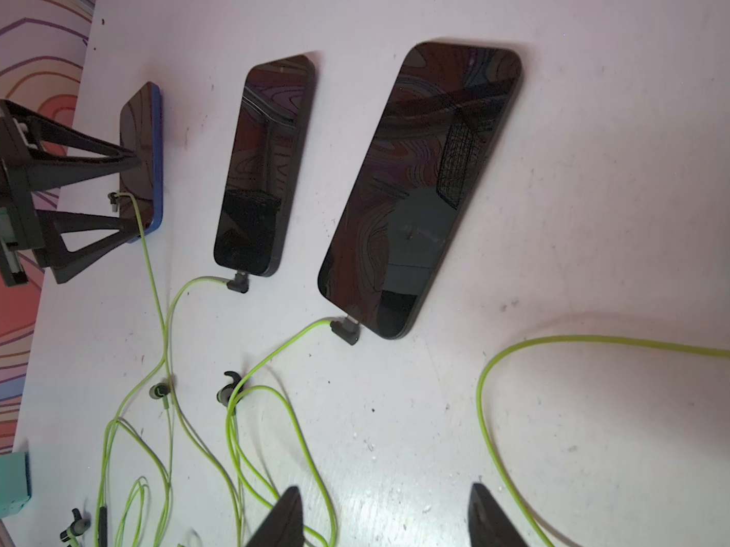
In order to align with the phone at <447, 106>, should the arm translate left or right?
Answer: right
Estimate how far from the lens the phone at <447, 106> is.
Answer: 188 mm
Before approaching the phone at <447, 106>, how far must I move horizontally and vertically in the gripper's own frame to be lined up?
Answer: right by 31 mm / up by 96 mm
